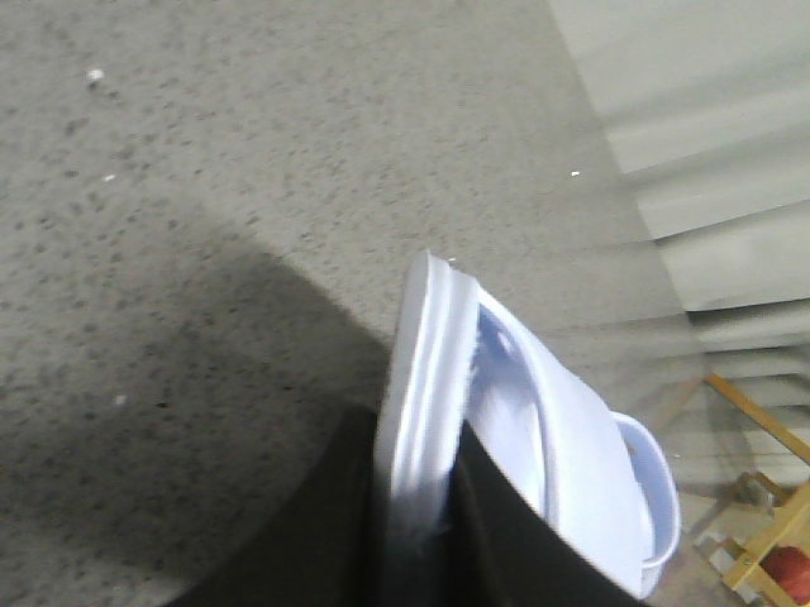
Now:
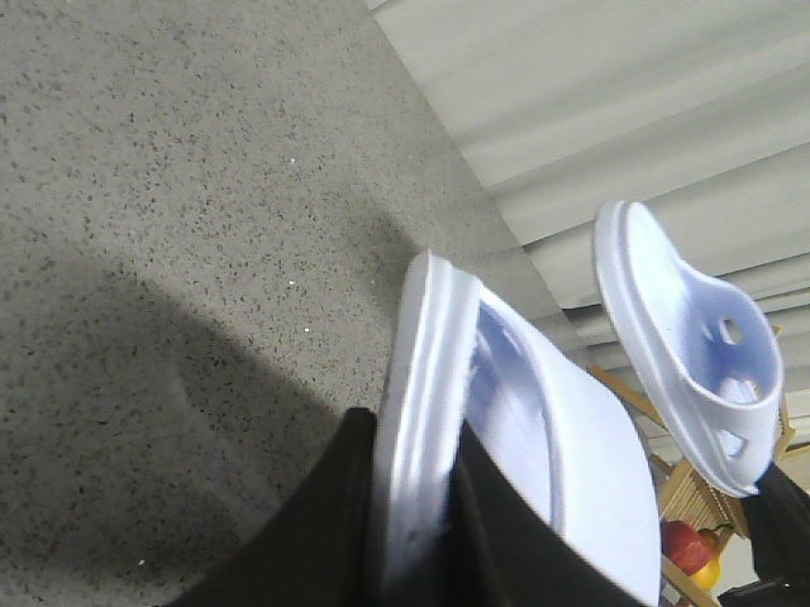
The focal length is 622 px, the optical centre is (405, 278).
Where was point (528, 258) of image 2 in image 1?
[658, 253]
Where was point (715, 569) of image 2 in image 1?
out of view
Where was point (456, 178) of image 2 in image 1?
[599, 162]
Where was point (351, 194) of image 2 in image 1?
[511, 168]
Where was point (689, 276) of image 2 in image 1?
out of view
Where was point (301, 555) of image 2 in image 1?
on the gripper
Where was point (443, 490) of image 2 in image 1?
moved
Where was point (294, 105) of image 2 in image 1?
[468, 70]
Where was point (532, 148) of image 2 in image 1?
[685, 134]
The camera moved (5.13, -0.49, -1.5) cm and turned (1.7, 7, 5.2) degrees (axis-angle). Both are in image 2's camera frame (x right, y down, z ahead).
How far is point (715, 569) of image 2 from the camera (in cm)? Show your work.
In image 1: out of view, so can't triangulate
Estimated depth: about 89.8 cm
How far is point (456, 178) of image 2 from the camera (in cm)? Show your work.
In image 1: (599, 162)
Lens distortion: small
With the camera's turn undone = (599, 162) rotated by (-1.7, -7, -5.2) degrees = (508, 171)
Parallax in x = 508 - 456 = 52 px
Pixels from centre = 508 - 405 = 103 px
Depth = (focal length * move right - pixels from centre * move ahead) / parallax = (622 * 5.13 - 103 * (-1.5)) / 52 = (3190.86 - (-154.5)) / 52 = 3345.36 / 52 = 64.3 cm
